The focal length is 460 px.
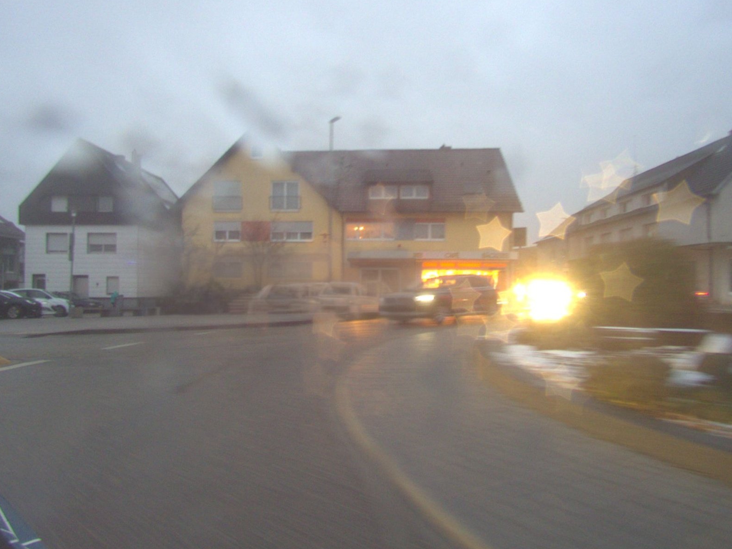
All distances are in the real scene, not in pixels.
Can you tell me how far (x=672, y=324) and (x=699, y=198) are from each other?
1226 inches

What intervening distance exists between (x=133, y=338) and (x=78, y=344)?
1.26m

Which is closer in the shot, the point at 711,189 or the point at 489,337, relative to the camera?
the point at 489,337

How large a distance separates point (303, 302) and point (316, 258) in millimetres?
3313

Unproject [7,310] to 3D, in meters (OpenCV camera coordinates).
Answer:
(-15.47, 1.52, 19.73)

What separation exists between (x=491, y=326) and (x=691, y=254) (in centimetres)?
521

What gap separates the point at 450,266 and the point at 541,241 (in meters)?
32.5

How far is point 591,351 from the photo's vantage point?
7.05 m

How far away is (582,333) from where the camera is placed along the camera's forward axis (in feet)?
24.7

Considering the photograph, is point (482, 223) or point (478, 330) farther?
point (482, 223)

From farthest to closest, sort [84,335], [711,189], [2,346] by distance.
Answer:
[711,189], [84,335], [2,346]

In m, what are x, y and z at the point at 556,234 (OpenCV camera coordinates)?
(20.84, -4.25, 50.80)

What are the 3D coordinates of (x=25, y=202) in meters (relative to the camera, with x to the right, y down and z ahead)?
(-25.48, -5.21, 34.25)

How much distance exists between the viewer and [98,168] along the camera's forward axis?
3424cm

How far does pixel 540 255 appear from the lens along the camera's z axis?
2034 inches

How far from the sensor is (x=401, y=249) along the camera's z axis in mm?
31769

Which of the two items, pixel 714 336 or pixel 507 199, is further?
pixel 507 199

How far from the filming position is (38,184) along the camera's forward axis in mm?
34308

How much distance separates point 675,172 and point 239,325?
36.1m

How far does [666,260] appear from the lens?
26.6ft

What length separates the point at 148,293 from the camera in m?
36.5

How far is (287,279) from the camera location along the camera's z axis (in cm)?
3305

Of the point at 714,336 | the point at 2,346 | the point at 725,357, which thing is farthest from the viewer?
the point at 2,346
